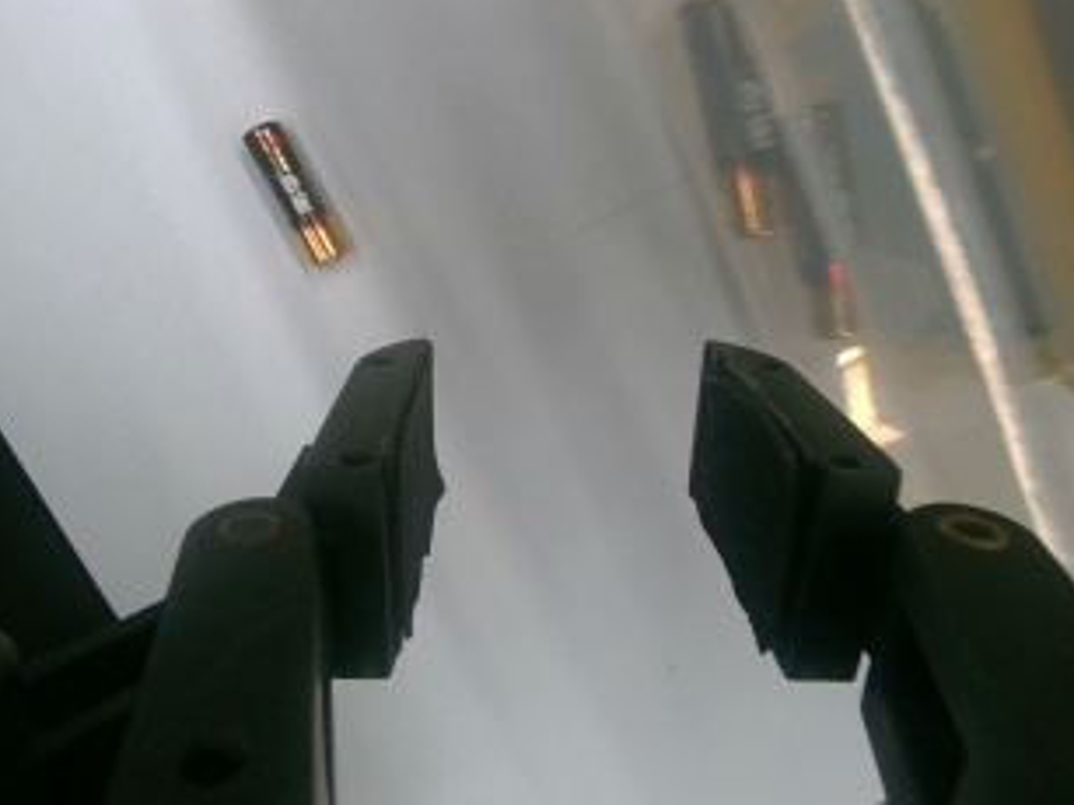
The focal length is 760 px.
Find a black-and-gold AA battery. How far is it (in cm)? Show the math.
Location: (309, 215)
Endpoints: (256, 126), (335, 258)
Size in the image = √((335 − 256)² + (258 − 126)²) = 154 px
Physical size ≈ 5.0 cm
Depth = focal length × physical size ÷ size in the image = 760 × 5.0 ÷ 154 = 24.7 cm
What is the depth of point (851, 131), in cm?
25.4
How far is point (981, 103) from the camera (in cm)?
18.1
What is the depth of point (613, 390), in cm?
29.4
